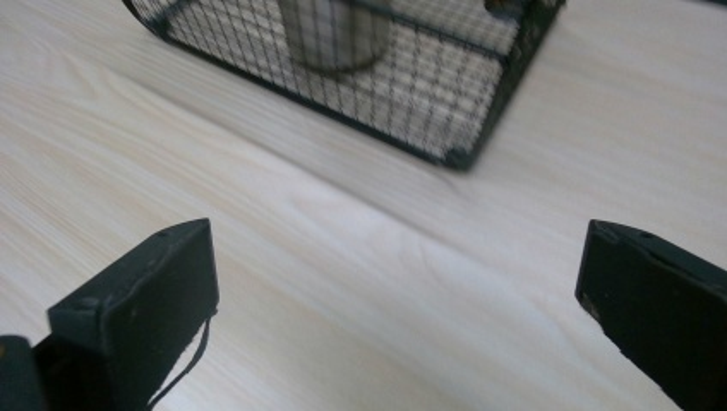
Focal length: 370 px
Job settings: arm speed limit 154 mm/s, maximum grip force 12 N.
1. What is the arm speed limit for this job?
The arm speed limit is 154 mm/s.
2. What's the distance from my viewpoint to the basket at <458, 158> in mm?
255 mm or so.
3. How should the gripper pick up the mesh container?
Grip the rim gently and keep it level.
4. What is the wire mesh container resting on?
It is resting on a light surface with a wood-grain pattern.
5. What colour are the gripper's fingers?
The gripper's fingers are black.
